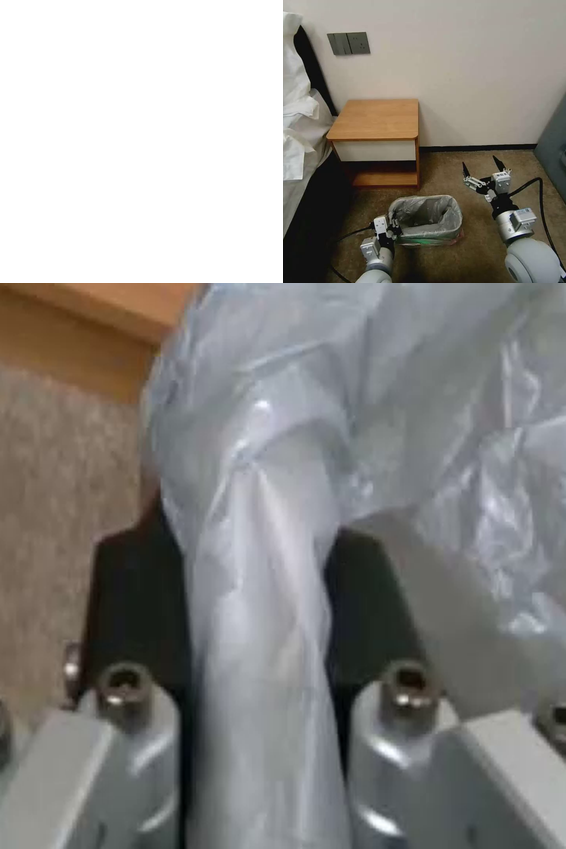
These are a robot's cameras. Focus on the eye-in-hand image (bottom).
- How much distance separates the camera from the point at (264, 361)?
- 12.2cm.
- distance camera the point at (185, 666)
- 10.5cm.
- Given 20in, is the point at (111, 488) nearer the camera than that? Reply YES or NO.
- YES.
